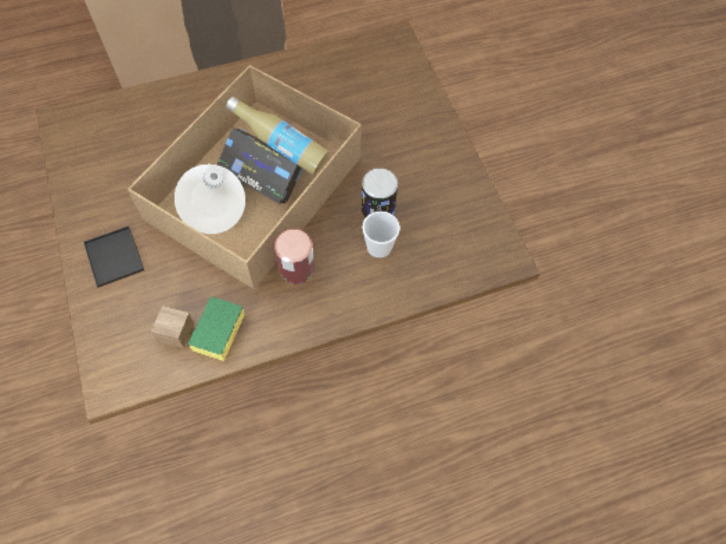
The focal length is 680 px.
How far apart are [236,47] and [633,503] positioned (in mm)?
1952

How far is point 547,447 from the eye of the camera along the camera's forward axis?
6.339 ft

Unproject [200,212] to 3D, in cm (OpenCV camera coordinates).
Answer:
(-34.9, -12.8, 144.9)

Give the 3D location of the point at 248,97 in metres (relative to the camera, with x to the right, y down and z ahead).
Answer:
(-0.267, -0.407, 1.570)

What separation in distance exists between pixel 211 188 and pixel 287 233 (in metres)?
0.231

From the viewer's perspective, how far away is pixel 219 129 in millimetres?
1532

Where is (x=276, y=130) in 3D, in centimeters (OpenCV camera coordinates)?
(-17.9, -29.1, 138.7)

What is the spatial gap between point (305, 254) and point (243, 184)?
11.63 inches

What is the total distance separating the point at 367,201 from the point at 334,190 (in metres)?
0.131

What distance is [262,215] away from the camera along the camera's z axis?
1.470 metres

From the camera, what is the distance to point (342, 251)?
1.439m

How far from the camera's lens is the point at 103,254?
1421mm

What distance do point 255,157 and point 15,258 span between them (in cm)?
114.3

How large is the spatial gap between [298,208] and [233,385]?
81.2cm

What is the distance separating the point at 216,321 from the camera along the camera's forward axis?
4.340 ft

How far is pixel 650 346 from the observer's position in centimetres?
207.2

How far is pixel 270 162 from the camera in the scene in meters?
1.444

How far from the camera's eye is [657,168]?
236.6cm
